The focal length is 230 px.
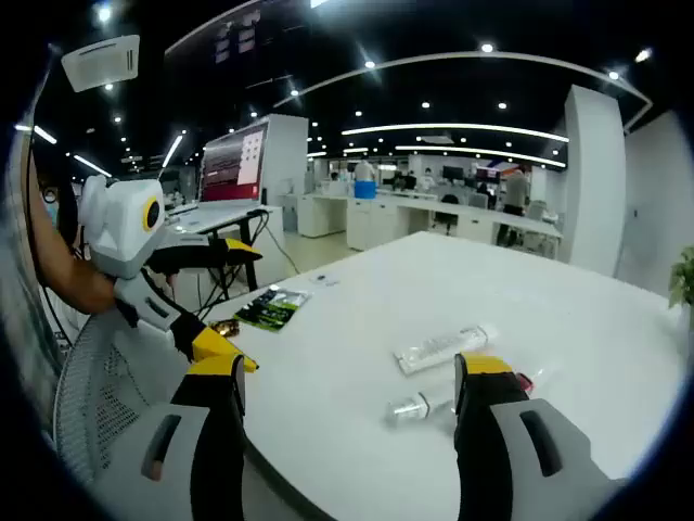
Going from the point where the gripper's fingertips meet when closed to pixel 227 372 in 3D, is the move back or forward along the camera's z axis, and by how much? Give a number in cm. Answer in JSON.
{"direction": "back", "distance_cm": 4.5}

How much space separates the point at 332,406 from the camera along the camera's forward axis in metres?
0.237

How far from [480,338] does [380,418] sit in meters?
0.212

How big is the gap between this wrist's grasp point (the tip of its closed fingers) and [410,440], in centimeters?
16.6

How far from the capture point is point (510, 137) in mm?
4129

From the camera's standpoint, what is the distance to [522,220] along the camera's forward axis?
7.127 feet

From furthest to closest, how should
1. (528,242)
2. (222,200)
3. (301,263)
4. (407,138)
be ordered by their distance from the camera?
(407,138) → (528,242) → (301,263) → (222,200)

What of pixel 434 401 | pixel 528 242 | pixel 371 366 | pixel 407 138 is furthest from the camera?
pixel 407 138

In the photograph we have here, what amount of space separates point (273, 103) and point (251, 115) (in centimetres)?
67.2

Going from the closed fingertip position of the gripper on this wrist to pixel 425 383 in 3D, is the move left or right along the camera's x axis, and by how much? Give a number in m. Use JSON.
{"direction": "right", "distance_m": 0.093}

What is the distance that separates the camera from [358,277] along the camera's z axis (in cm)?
61.9

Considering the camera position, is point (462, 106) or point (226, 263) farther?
point (462, 106)

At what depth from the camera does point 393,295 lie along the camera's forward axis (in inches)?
20.32

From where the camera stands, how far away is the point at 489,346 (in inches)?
12.67

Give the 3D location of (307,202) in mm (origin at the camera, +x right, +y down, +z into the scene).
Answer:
(-703, -908, 3754)

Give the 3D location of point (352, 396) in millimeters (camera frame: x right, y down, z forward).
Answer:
(5, 178, 253)

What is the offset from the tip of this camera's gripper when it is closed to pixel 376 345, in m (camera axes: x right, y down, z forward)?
(0.034, 0.090, 0.225)

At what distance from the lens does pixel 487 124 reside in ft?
12.159

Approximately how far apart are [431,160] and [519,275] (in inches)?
222.42

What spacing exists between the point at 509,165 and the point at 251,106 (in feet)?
21.112

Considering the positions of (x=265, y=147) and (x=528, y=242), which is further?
(x=528, y=242)

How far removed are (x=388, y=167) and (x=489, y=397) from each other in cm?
612.3

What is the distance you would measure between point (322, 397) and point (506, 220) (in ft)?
8.524

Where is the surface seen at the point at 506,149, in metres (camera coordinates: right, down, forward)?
(4.160, -2.826, 4.516)

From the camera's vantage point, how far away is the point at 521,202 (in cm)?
298.7

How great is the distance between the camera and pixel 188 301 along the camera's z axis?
1535mm

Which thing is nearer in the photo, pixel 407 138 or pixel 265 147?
pixel 265 147
